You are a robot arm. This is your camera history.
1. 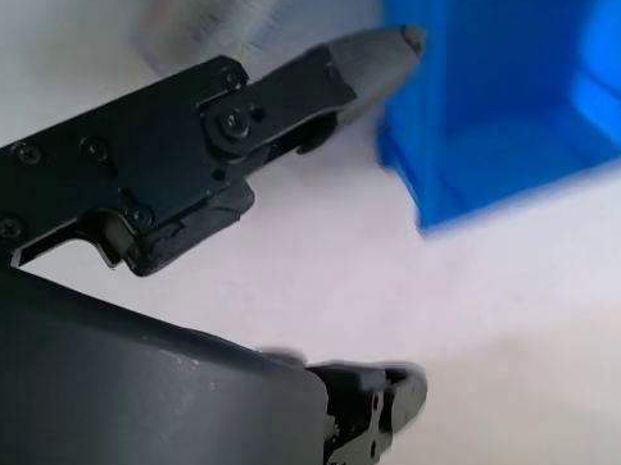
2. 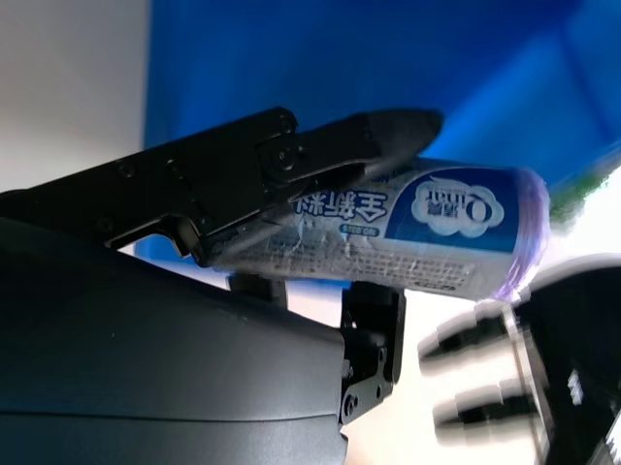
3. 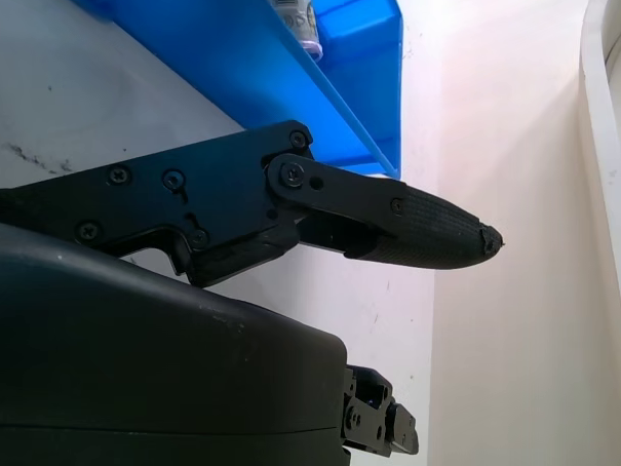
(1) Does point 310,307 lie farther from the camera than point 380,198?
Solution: Yes.
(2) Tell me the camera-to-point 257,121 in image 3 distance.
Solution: 9.1 inches.
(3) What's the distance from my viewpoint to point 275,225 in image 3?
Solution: 3.2 inches.
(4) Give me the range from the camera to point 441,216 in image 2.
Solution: 3.8 inches.
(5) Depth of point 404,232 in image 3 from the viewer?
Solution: 3.6 inches.
